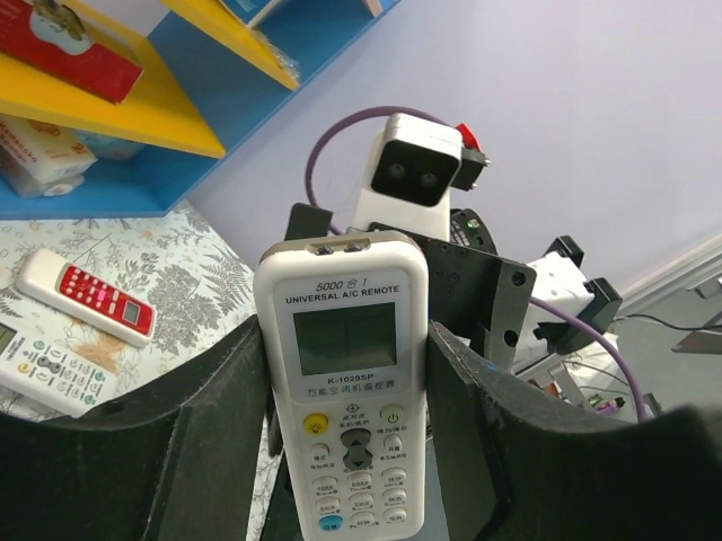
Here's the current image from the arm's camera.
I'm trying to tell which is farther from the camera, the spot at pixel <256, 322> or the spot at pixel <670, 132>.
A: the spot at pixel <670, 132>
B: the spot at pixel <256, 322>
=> A
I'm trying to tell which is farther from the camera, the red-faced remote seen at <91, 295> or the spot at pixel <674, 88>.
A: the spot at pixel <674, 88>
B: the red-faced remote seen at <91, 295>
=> A
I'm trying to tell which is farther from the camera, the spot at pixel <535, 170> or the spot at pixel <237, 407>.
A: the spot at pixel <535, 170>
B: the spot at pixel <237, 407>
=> A
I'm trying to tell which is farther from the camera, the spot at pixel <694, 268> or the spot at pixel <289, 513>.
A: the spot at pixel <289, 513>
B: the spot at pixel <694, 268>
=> B
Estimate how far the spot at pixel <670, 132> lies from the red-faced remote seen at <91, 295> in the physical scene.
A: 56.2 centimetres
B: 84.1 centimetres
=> B
